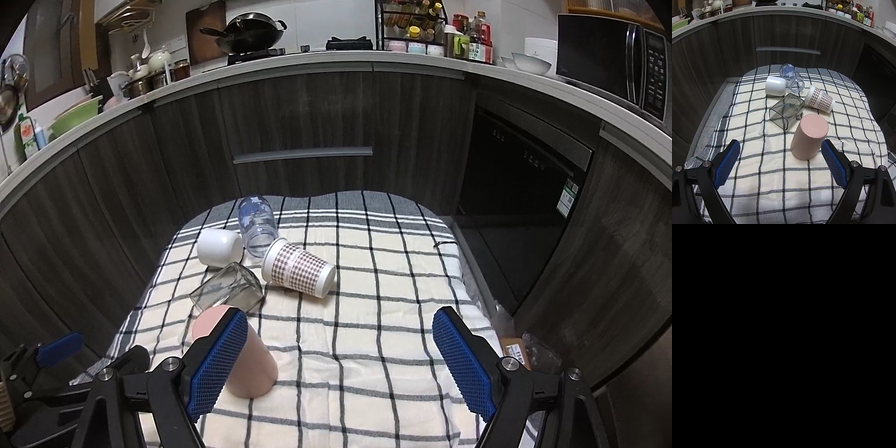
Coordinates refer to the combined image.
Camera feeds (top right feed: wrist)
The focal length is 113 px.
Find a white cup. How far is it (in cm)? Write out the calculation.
Pixel: (775, 86)
Endpoints: (765, 85), (785, 88)
Size in the image = sqrt((785 - 765)**2 + (88 - 85)**2) = 20 px
Actual size ~ 6.8 cm
Depth = focal length * actual size / size in the image = 113 * 6.8 / 20 = 38.4 cm
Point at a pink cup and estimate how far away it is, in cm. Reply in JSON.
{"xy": [809, 137], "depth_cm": 19.2}
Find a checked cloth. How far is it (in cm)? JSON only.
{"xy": [763, 169], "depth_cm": 24.4}
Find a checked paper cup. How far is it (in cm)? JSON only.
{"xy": [819, 100], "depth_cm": 33.4}
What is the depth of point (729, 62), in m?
1.034
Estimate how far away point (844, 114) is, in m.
0.360
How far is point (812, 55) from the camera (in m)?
0.932
